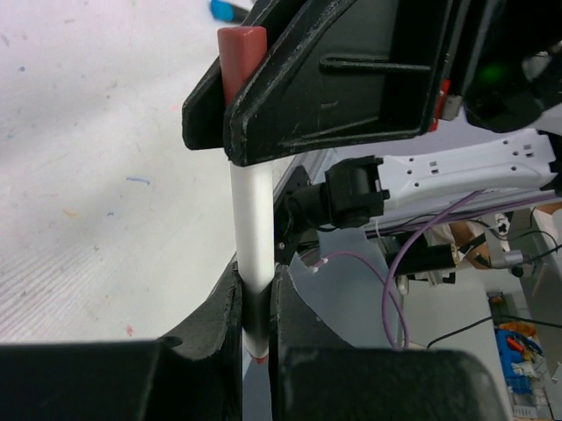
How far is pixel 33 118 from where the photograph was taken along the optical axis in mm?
246

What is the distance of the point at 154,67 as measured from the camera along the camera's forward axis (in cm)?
36.1

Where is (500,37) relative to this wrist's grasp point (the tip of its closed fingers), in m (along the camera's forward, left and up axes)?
(0.051, -0.135, 0.128)

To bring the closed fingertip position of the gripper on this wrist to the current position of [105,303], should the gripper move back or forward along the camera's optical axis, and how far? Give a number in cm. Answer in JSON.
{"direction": "forward", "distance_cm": 11.2}

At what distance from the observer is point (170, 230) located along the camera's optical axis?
1.088 ft

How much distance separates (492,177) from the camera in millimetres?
413

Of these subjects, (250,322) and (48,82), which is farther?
(48,82)

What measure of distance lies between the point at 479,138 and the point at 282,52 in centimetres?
71.6

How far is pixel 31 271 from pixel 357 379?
0.257 metres

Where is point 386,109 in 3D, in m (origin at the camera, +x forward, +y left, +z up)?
(0.111, -0.033, 0.034)

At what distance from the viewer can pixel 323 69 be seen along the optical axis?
88mm

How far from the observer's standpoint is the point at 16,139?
233 mm

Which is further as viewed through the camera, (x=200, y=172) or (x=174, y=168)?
(x=200, y=172)

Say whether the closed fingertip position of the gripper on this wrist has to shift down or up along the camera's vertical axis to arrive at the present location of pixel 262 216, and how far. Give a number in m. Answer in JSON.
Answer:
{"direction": "up", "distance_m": 0.024}

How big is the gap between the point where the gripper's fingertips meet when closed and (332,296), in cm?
46.1

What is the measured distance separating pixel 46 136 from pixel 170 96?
5.88 inches

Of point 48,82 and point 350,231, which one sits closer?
point 48,82

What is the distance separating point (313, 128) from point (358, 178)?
1.179 feet

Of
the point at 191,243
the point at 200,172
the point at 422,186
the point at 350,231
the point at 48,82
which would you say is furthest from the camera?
the point at 350,231

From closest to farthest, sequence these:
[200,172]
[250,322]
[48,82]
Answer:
[250,322] < [48,82] < [200,172]

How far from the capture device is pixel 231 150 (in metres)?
0.084

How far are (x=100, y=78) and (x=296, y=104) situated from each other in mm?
288

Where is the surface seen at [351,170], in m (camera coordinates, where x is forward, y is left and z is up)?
(0.446, -0.085, 0.056)

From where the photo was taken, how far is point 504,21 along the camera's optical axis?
0.191 meters

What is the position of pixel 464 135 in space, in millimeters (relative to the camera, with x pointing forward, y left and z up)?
(683, -359, 156)

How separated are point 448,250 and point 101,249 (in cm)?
79.5

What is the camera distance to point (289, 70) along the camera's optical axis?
0.081 meters
